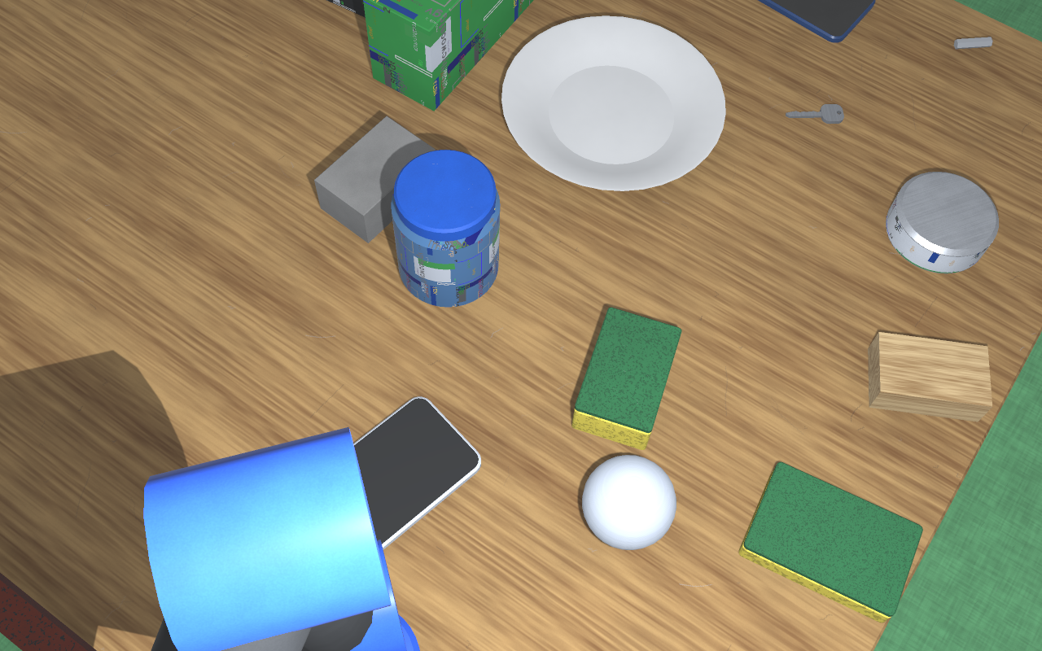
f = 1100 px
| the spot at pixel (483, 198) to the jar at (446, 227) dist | 3.7 centimetres. |
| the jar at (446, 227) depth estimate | 79.9 centimetres. |
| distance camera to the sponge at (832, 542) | 78.4 centimetres. |
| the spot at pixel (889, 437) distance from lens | 85.1 centimetres. |
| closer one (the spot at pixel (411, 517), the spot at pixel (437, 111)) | The spot at pixel (411, 517). |
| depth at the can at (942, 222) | 90.7 centimetres. |
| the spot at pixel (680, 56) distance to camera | 100.7 centimetres. |
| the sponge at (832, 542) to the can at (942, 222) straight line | 29.6 centimetres. |
